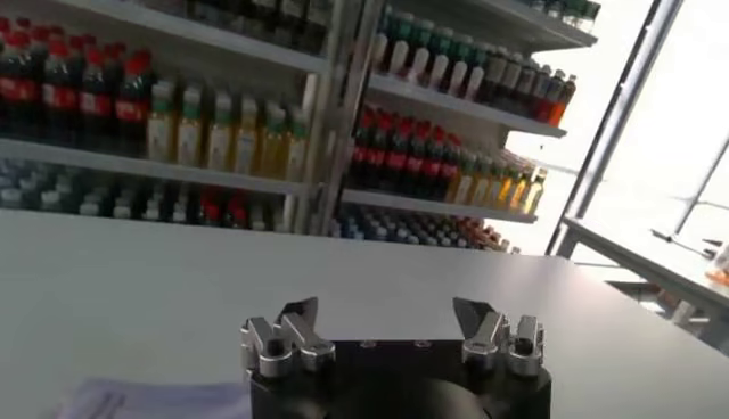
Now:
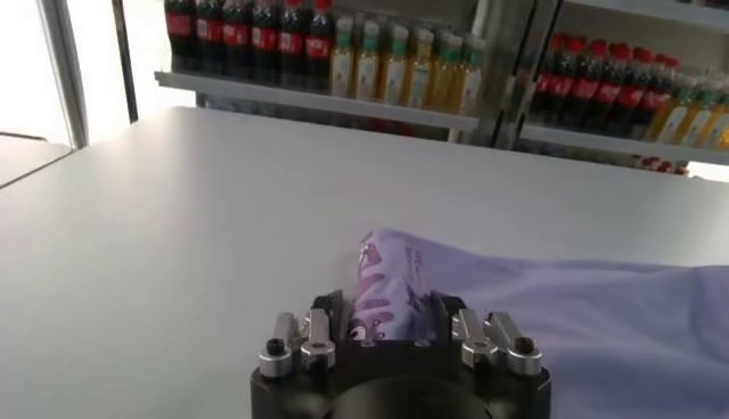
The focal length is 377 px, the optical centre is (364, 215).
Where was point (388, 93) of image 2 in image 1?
[213, 160]
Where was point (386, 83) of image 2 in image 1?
[210, 150]
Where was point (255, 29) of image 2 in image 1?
[47, 86]
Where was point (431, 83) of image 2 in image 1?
[257, 151]
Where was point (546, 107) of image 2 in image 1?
[365, 174]
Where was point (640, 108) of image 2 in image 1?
[439, 177]
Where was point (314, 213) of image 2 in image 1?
[41, 352]
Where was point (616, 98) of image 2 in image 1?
[420, 168]
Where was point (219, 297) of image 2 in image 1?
out of view
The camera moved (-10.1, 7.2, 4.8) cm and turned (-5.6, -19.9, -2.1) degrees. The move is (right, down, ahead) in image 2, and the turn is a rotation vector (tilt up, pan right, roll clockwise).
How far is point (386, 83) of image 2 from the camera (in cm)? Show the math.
Match in image 1: (210, 150)
Lens distortion: small
Without the rotation = (210, 150) rotated by (5.6, 19.9, 2.1) degrees = (350, 114)
Parallax in x = 350 - 386 = -36 px
Pixels from centre = 350 - 364 = -14 px
Depth = (focal length * move right - pixels from centre * move ahead) / parallax = (377 * (-10.1) - (-14) * 4.8) / (-36) = (-3807.7 - (-67.2)) / (-36) = -3740.5 / (-36) = 103.9 cm
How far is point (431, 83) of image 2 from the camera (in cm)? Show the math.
Match in image 1: (257, 151)
Lens distortion: small
Without the rotation = (257, 151) rotated by (5.6, 19.9, 2.1) degrees = (393, 113)
Parallax in x = 393 - 431 = -38 px
Pixels from centre = 393 - 364 = 29 px
Depth = (focal length * move right - pixels from centre * move ahead) / parallax = (377 * (-10.1) - 29 * 4.8) / (-38) = (-3807.7 - 139.2) / (-38) = -3946.9 / (-38) = 103.9 cm
